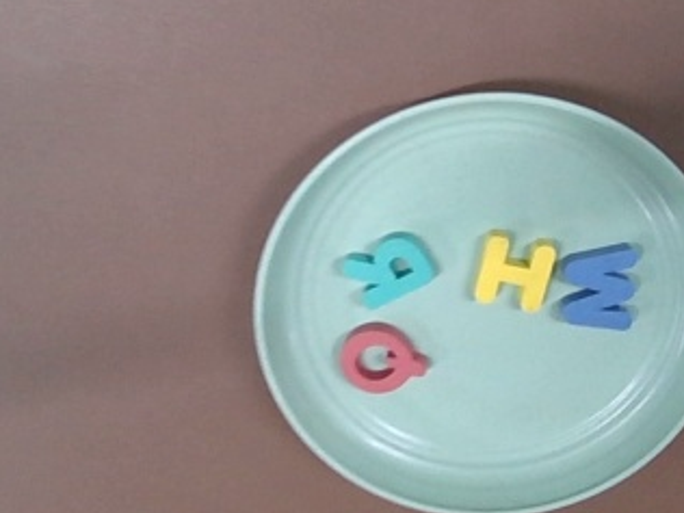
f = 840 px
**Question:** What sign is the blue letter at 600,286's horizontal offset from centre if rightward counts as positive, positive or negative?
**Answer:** positive

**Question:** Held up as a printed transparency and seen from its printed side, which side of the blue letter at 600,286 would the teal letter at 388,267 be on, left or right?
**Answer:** left

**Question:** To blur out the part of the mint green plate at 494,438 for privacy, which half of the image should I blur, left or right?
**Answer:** right

